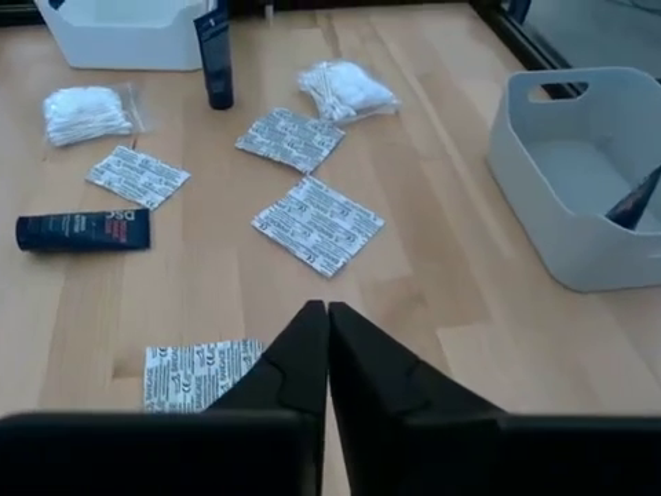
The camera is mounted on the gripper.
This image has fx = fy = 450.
what is distance of the spot at (544,131) to the camera
Round it. Don't use digits.

Forty-eight centimetres.

between the spot at (623,352) and the spot at (485,237) which is further from camera

The spot at (485,237).

Report the depth value at the spot at (17,105). Round it. Don't use digits.

Forty-eight centimetres.

Give the depth of the spot at (175,150) relative to the camera. Round it. Don't use digits.

Forty-five centimetres.

Which is the more faraway one, the spot at (307,188) or the spot at (632,22)?

The spot at (632,22).

